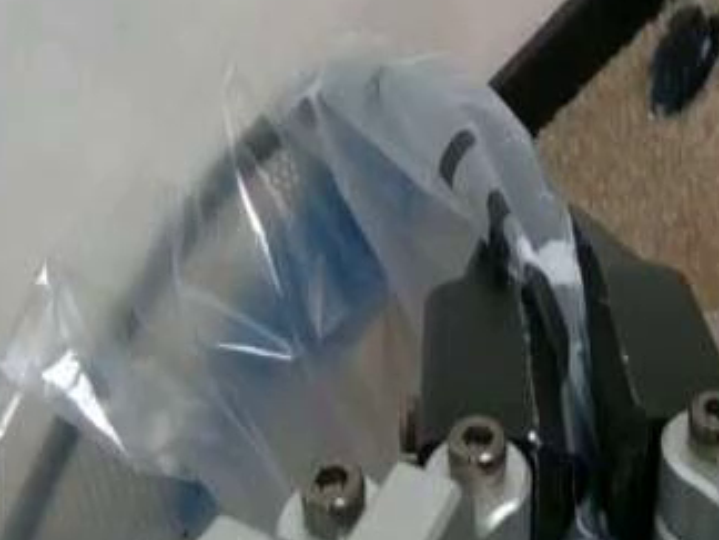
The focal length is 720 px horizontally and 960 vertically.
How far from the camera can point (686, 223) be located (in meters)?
0.39

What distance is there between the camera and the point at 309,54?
1.497 ft

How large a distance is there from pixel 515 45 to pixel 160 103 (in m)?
0.23

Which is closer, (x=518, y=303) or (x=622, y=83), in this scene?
(x=518, y=303)

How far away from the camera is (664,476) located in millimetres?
85

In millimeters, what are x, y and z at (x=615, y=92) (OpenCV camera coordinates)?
(168, -87, 453)

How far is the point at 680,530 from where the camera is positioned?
0.277ft

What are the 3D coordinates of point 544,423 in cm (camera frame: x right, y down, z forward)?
(2.5, 1.5, 9.4)

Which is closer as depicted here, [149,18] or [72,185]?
[149,18]

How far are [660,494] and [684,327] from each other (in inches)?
0.85

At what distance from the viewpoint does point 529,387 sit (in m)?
0.10

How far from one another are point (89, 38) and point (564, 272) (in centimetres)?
39.0

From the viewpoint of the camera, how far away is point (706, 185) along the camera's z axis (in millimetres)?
390

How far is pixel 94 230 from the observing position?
1.719 ft

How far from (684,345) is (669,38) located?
385 millimetres

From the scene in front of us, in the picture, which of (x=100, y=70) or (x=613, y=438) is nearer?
(x=613, y=438)

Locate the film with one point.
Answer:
[314,250]

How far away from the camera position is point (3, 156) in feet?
1.58
